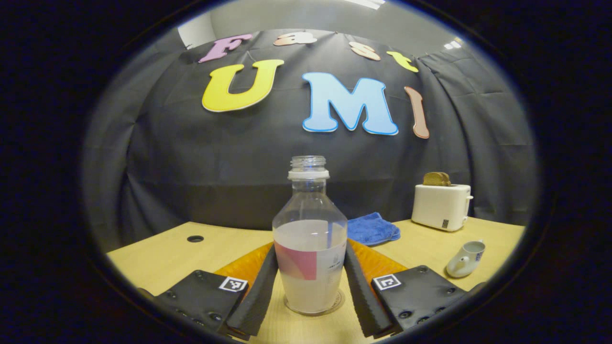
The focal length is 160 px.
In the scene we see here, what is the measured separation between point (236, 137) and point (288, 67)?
409mm

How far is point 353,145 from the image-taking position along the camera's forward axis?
49.7 cm

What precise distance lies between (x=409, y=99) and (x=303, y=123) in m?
0.556

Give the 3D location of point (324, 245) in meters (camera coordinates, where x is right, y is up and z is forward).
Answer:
(0.012, -0.057, 0.098)

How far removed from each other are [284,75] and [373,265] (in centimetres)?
69.2

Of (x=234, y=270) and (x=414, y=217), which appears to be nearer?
(x=234, y=270)

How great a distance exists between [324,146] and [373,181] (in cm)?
22.0

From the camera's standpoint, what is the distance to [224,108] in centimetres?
48.2

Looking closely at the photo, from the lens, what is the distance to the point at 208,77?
487 mm

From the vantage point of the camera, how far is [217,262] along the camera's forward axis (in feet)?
0.824

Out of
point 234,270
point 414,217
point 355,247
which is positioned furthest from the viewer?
point 414,217

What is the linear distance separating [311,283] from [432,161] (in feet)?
2.440

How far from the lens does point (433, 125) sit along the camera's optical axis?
0.548m

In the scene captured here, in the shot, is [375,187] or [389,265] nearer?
[389,265]

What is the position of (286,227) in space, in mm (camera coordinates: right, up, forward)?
(-16, -44, 105)

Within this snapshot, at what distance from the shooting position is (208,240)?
358 mm

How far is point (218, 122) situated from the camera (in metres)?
0.482

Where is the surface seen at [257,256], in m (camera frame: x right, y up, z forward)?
(-0.043, -0.080, 0.108)

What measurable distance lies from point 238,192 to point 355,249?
1.499 feet

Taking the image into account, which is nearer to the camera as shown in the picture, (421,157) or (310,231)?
(310,231)

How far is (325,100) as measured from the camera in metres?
0.494

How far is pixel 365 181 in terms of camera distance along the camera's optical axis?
50.1cm

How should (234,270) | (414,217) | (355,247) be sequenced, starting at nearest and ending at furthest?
(234,270)
(355,247)
(414,217)
